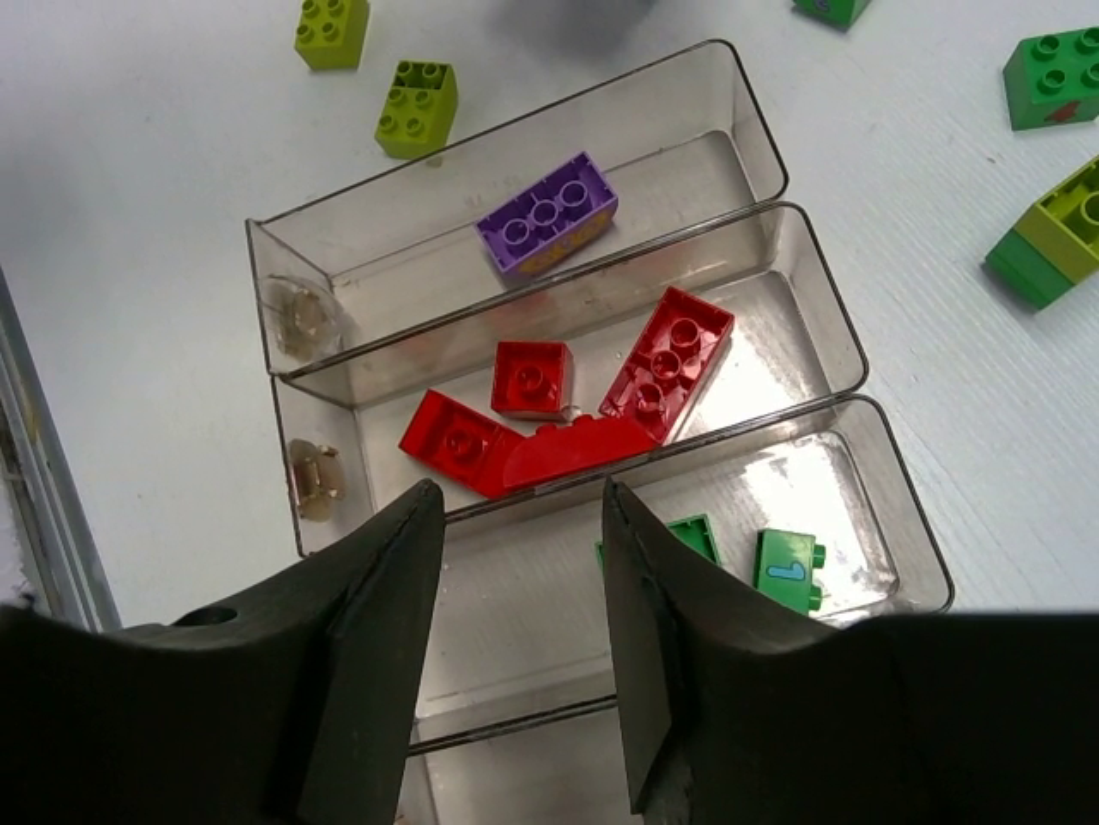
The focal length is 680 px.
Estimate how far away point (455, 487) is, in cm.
32.4
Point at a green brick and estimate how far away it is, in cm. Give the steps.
Location: (1051, 73)
Endpoints: (1048, 35), (1060, 122)
Span in pixels = sqrt((1060 - 1048)^2 + (122 - 35)^2) = 88 px
Real span: about 3.6 cm
Distance = focal length * real span / span in pixels = 680 * 3.6 / 88 = 27.8 cm
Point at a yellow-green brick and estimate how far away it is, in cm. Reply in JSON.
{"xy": [1058, 224], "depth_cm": 23.7}
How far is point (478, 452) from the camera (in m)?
0.307
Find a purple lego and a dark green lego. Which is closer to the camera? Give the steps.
Purple lego: pixel (567, 210), depth: about 32.0 cm
Dark green lego: pixel (787, 557), depth: about 25.4 cm
Compare the depths: 25.4 < 32.0
Answer: dark green lego
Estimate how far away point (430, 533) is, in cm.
13.4
